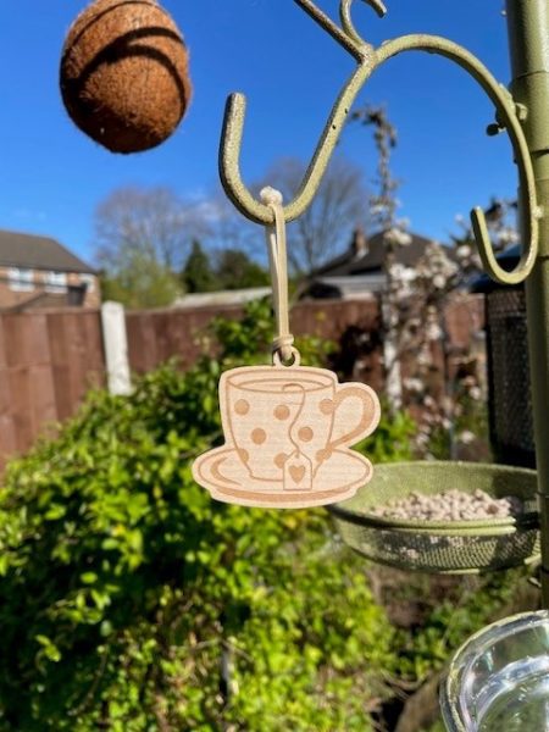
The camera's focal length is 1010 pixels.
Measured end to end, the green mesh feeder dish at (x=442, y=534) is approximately 13.3 cm.
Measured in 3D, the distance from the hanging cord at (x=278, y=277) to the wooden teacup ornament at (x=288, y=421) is 7.7 cm.
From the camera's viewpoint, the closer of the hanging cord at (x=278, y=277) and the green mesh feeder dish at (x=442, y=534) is the hanging cord.
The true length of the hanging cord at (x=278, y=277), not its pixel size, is 8.9 cm.
